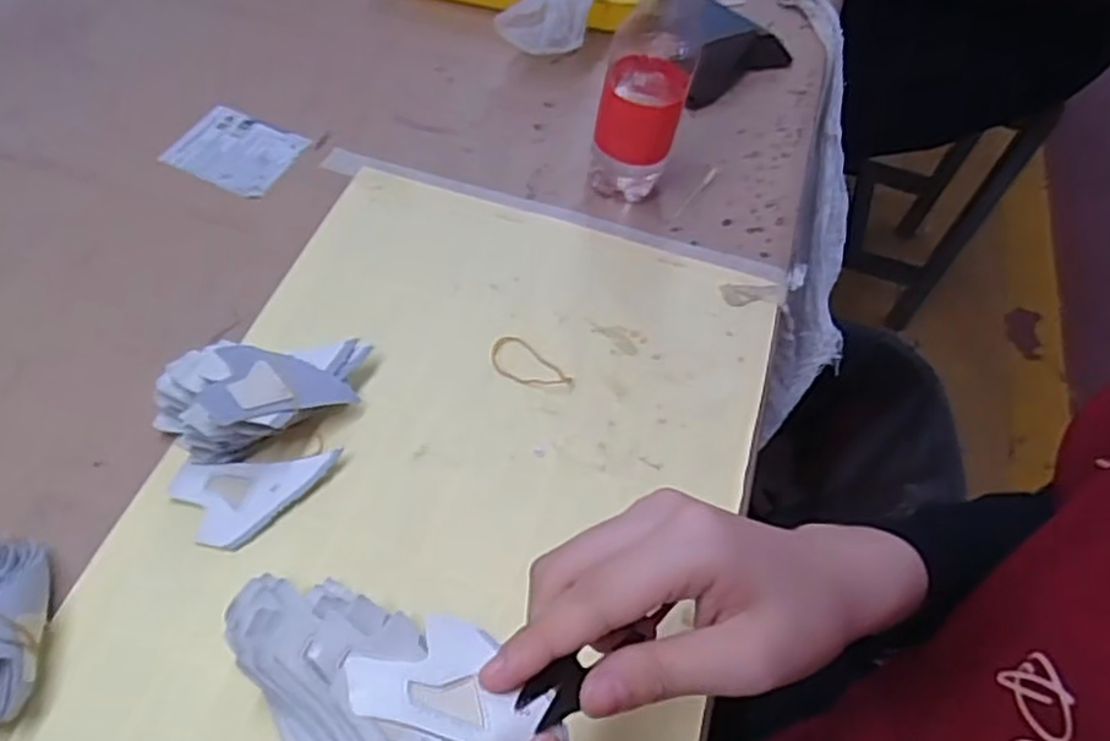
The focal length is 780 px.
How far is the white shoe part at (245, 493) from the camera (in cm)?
42.2
